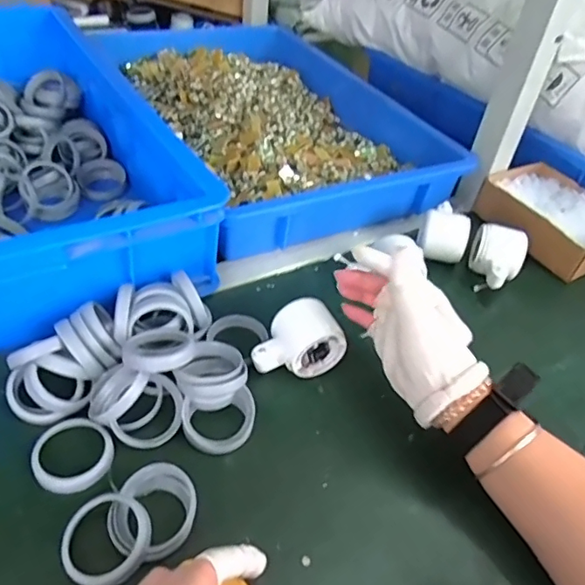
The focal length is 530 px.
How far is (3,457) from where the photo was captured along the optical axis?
1.348 feet

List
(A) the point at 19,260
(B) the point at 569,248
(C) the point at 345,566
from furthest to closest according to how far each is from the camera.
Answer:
1. (B) the point at 569,248
2. (A) the point at 19,260
3. (C) the point at 345,566

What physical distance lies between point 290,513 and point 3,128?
0.612 meters

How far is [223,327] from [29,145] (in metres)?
0.400

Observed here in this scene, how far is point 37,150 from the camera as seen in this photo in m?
0.710

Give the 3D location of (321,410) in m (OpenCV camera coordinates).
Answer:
(0.026, 0.106, 0.477)

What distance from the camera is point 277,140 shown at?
2.563 ft

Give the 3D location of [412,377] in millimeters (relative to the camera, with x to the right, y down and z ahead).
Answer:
(95, 67, 422)

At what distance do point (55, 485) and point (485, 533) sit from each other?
1.061 feet

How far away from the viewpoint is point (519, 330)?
57.8cm

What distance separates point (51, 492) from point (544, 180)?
0.713 m

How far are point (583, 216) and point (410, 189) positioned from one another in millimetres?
236

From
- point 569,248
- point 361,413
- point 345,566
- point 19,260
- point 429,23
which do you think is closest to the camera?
point 345,566

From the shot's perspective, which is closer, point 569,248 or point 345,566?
point 345,566

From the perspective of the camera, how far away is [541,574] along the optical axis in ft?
1.239

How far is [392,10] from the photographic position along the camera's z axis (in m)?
0.950

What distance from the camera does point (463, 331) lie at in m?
0.432

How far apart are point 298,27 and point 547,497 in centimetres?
120.9

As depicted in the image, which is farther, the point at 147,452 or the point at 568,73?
the point at 568,73

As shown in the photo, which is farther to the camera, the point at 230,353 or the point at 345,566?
the point at 230,353

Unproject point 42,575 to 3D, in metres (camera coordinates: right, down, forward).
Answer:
(-0.163, 0.185, 0.348)

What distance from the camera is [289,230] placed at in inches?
24.03

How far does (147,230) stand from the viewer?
472mm
